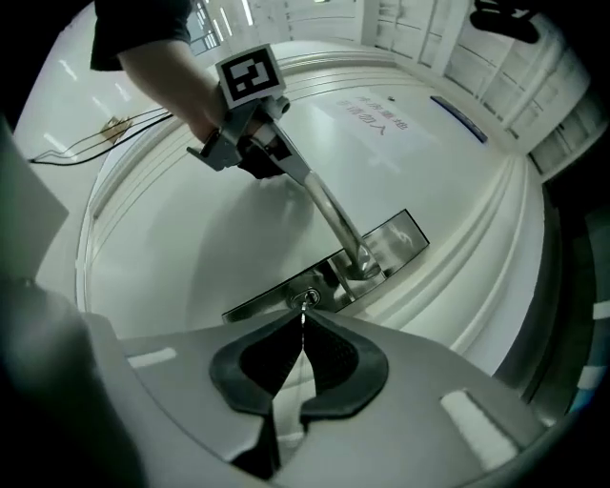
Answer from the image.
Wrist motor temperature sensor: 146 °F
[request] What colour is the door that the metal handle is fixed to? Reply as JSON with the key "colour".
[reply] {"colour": "white"}
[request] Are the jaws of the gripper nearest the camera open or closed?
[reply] Closed at the tips
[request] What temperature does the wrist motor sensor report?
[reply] The wrist motor sensor reports 146 °F.
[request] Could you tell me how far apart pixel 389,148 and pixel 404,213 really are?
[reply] Somewhere around 159 millimetres.
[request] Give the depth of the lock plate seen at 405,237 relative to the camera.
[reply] About 196 millimetres from the camera.
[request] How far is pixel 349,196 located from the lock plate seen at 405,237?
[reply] I get 110 millimetres.
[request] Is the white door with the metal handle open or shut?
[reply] It looks shut
